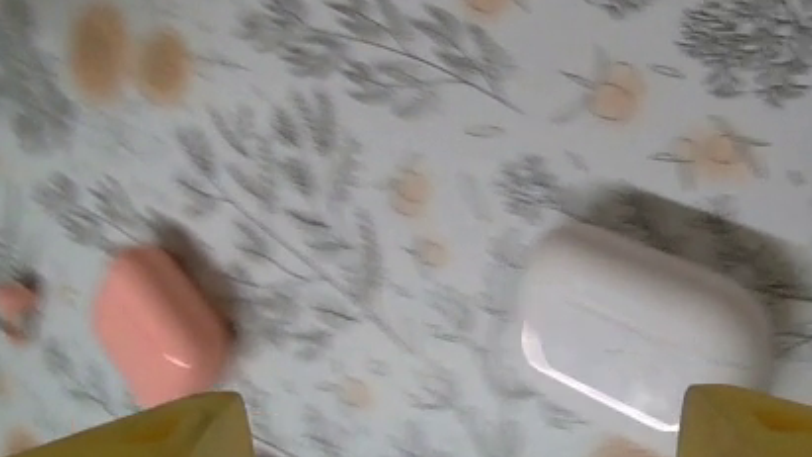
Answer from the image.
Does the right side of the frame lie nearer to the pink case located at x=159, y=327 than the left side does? no
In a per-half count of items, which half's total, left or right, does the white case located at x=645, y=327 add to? right
